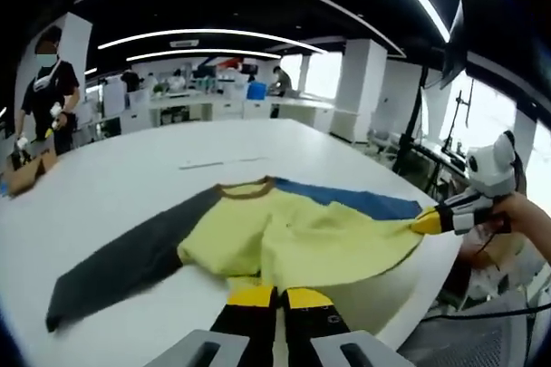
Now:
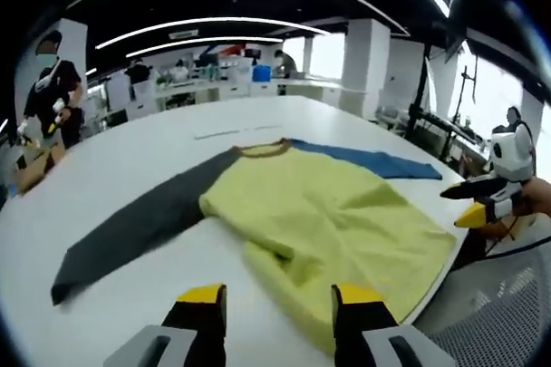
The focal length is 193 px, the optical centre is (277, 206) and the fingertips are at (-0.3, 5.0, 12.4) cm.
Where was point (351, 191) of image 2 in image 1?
[328, 239]
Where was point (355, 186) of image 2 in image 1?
[333, 232]
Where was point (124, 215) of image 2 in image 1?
[111, 250]
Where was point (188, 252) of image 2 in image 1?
[168, 299]
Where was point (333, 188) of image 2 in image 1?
[312, 234]
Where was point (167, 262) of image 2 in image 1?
[149, 307]
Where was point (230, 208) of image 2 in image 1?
[209, 255]
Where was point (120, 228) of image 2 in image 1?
[106, 266]
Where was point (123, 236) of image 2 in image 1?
[109, 274]
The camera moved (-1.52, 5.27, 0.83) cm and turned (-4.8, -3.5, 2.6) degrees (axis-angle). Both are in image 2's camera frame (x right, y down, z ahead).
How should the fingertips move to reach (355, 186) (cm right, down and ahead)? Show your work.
In image 1: (333, 232)
Lens distortion: too large to triangulate
Estimated depth ~ 31.6 cm
Right of the camera ~ 13.6 cm
Down from the camera ~ -3.6 cm
Offset = (right, down, depth) - fingertips = (13.6, -3.6, 31.6) - (-0.3, 5.0, 12.4) = (13.9, -8.6, 19.2) cm
Would closing now pinch that exact spot? no
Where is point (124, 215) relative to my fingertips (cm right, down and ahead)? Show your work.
In image 1: (111, 250)
Lens distortion: too large to triangulate
Estimated depth ~ 23.5 cm
Right of the camera ~ -24.3 cm
Down from the camera ~ 1.3 cm
Offset = (right, down, depth) - fingertips = (-24.3, 1.3, 23.5) - (-0.3, 5.0, 12.4) = (-24.0, -3.7, 11.1) cm
Would closing now pinch that exact spot? no
